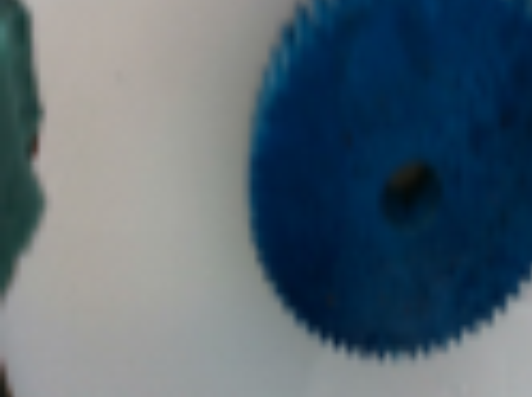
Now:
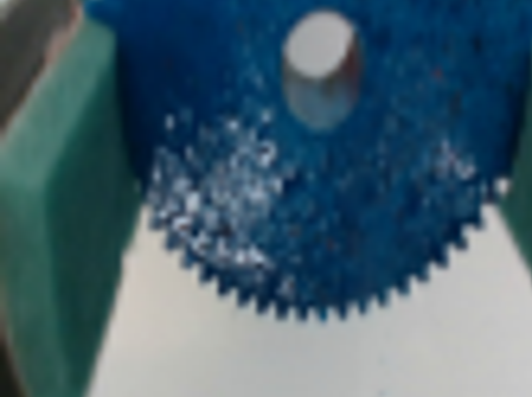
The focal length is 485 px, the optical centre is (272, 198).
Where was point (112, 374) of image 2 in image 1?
out of view
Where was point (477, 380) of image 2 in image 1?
out of view
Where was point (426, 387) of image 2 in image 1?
out of view
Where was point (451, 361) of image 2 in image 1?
out of view
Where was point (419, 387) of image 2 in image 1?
out of view
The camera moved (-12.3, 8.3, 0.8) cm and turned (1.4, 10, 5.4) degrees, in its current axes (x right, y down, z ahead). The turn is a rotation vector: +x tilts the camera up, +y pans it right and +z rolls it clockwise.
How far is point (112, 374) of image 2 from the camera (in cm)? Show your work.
In image 1: out of view, so can't triangulate
Depth ≈ 21.1 cm
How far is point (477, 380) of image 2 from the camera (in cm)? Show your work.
In image 1: out of view, so can't triangulate
Depth ≈ 21.3 cm
